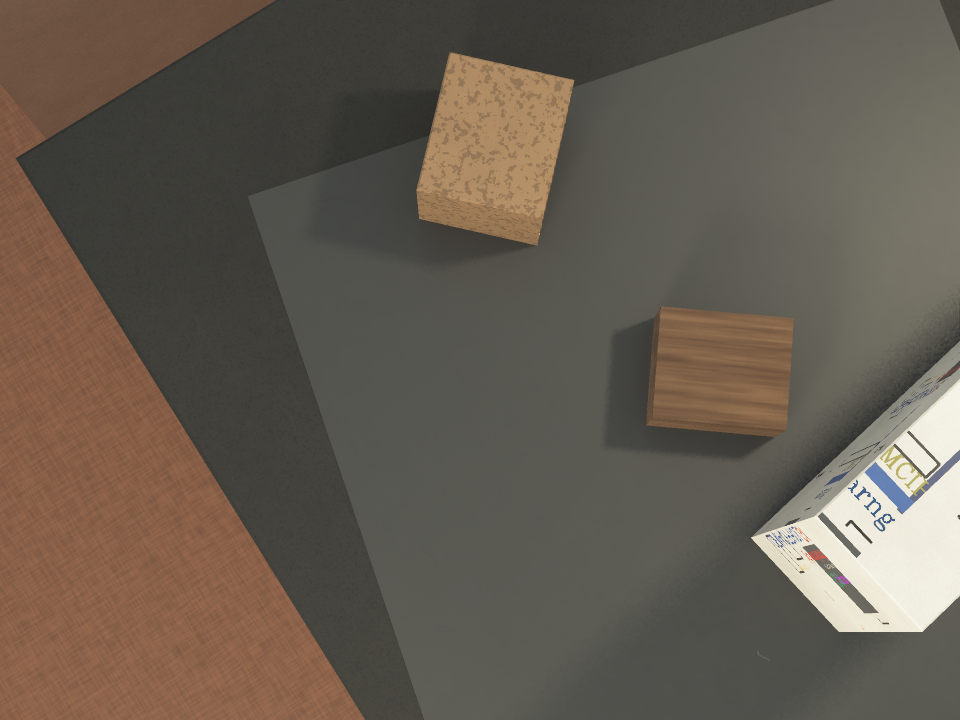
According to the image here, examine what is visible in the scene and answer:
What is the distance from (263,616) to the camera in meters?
1.790

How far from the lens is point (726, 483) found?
0.887 meters

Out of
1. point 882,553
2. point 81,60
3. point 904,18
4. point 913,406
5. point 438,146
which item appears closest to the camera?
point 882,553

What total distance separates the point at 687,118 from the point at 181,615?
3.365 feet

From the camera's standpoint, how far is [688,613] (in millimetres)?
878

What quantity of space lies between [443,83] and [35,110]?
68.1 cm

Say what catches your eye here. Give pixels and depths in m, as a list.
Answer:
- box [493, 148]: 0.848 m

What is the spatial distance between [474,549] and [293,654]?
37.03 inches

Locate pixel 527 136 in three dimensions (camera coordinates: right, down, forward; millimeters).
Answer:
(22, -102, 849)

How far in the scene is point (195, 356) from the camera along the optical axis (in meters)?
0.894

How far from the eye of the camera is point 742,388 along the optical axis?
863mm

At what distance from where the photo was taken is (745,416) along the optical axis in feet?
2.824

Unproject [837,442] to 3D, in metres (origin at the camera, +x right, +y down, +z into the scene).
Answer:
(0.171, 0.040, 0.890)

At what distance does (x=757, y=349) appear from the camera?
865mm

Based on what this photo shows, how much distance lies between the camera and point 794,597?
0.879m

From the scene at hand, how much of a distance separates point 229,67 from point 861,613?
0.401m

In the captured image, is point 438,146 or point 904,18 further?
point 904,18

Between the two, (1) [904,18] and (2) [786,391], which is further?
(1) [904,18]
